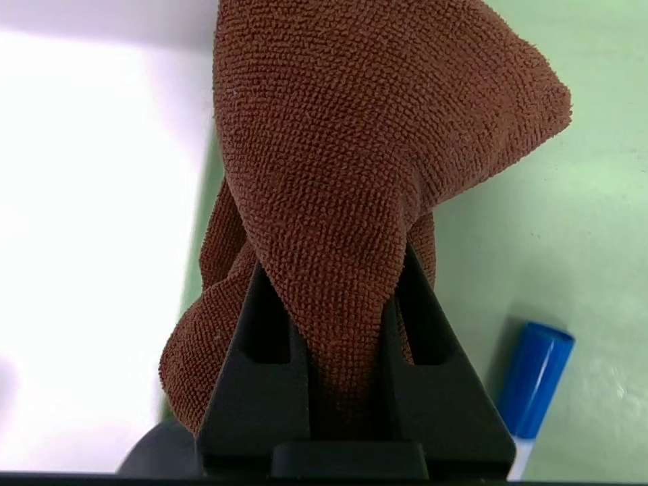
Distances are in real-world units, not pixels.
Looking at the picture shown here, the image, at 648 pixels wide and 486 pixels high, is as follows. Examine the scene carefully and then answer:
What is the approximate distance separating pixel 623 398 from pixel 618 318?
28 mm

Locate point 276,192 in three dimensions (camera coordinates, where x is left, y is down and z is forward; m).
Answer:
(0.010, -0.011, 0.092)

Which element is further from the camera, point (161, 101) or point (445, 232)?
point (161, 101)

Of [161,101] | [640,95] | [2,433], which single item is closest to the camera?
[640,95]

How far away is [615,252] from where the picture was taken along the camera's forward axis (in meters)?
0.161

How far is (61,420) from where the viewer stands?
250mm

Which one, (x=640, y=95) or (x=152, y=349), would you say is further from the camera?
(x=152, y=349)

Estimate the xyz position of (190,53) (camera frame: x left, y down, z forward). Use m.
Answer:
(0.067, -0.094, 0.214)

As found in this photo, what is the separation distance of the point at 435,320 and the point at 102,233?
0.203 meters

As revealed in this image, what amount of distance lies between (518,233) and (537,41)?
2.77 inches

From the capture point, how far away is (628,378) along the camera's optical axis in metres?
0.161

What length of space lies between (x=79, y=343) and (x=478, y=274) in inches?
8.55

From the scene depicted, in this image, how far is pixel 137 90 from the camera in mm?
225

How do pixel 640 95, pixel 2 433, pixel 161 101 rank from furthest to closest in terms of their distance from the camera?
pixel 2 433
pixel 161 101
pixel 640 95

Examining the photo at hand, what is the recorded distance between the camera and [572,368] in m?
0.166

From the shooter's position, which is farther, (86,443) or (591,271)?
(86,443)

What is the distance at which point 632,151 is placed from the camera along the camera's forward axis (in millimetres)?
159

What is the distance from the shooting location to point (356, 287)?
9.0 centimetres

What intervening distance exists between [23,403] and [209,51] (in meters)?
0.242

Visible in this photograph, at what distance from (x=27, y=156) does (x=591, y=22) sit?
289 millimetres

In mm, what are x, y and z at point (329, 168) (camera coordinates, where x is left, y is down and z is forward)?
(-1, -15, 90)

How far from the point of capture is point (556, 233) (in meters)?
0.167

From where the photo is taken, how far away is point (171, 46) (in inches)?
8.55
